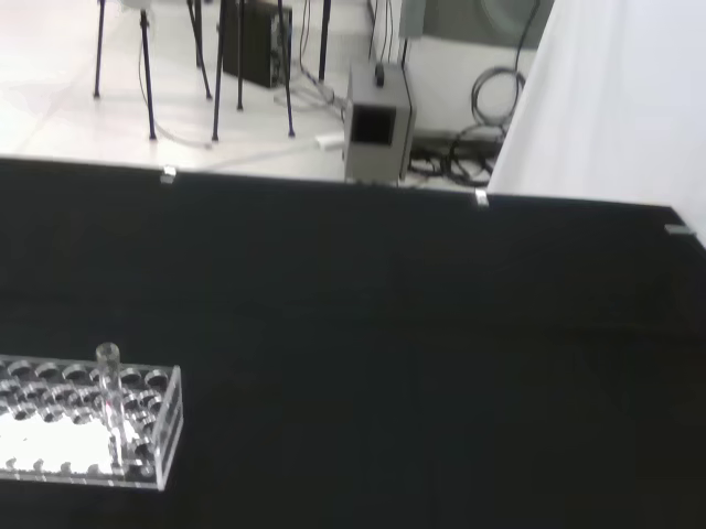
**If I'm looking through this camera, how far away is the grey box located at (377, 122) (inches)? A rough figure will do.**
~84 inches

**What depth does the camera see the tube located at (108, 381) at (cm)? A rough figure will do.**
~54 centimetres

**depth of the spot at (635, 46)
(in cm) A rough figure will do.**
~126 centimetres

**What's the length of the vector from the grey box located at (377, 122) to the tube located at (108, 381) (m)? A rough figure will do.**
~1.71 metres

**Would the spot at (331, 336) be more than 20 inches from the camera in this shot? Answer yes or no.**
yes

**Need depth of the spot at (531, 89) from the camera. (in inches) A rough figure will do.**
~68 inches

